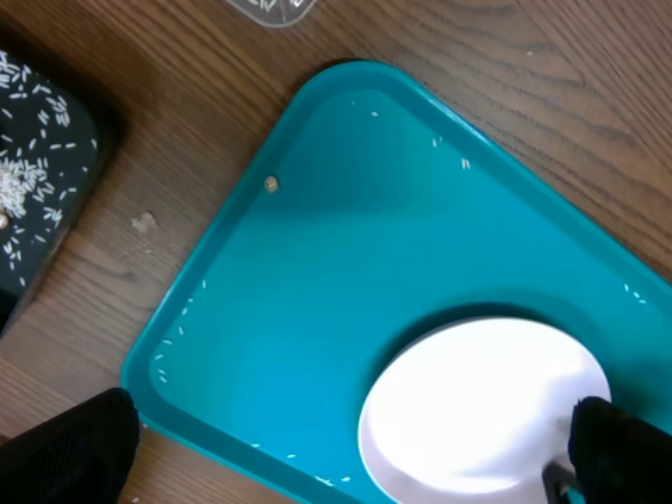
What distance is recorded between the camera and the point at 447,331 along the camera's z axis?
317 mm

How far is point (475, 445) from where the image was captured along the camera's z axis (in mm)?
361

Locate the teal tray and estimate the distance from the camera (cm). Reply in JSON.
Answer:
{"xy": [326, 252], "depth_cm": 30.5}

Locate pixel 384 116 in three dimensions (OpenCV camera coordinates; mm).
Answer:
(29, -81, 272)

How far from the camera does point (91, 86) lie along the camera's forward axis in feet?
0.89

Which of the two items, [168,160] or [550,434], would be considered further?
[550,434]

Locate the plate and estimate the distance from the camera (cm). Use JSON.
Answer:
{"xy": [480, 406], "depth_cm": 34.7}

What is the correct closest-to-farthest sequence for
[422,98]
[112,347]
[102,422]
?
[102,422] < [422,98] < [112,347]

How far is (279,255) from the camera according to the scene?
1.003 ft

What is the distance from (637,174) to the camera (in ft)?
0.94

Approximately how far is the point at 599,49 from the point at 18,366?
446mm

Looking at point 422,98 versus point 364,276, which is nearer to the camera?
point 422,98

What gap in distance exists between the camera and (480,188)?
0.944ft

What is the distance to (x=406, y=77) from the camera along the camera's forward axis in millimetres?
253

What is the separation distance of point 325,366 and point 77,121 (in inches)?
8.84

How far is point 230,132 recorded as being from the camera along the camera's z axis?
281 mm

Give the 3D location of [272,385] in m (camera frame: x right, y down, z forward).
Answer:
(-0.047, 0.100, 0.342)

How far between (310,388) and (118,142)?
21.3 cm

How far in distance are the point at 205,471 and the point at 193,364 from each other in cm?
10.3

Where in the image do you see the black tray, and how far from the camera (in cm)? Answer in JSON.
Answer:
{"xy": [62, 209], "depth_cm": 29.1}
